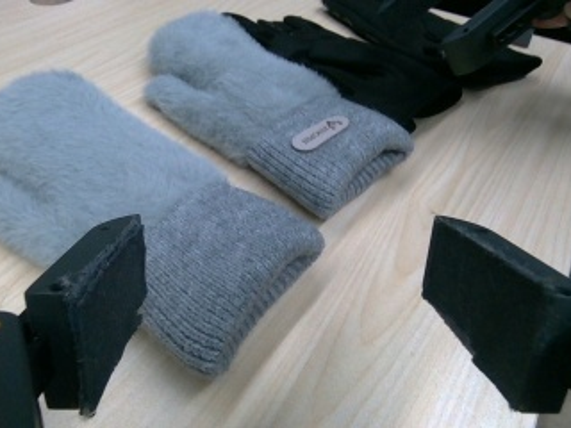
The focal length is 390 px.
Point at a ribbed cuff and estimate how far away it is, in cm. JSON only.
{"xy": [231, 248], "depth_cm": 16.2}
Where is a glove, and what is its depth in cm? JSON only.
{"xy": [84, 168], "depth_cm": 19.9}
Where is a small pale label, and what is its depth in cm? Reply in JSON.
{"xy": [311, 138], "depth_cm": 21.1}
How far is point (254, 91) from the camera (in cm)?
24.4
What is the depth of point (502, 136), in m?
0.27
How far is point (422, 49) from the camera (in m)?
0.33
